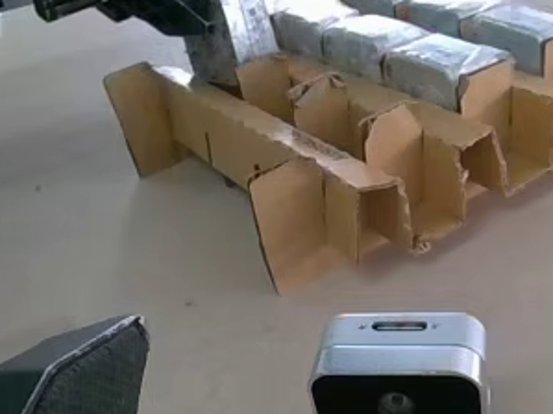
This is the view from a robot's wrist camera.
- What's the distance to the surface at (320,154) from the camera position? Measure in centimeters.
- Looks like 26.7 centimeters.
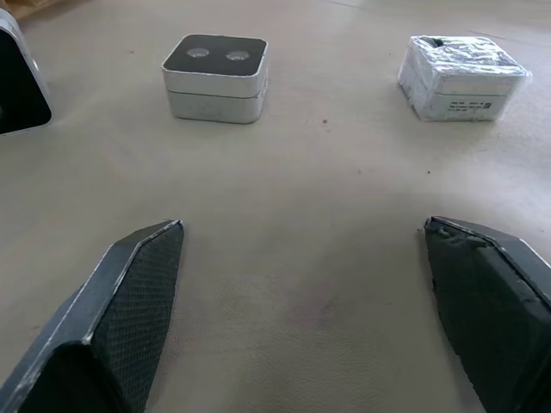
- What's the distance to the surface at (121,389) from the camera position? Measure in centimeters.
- Looks like 6.0 centimeters.
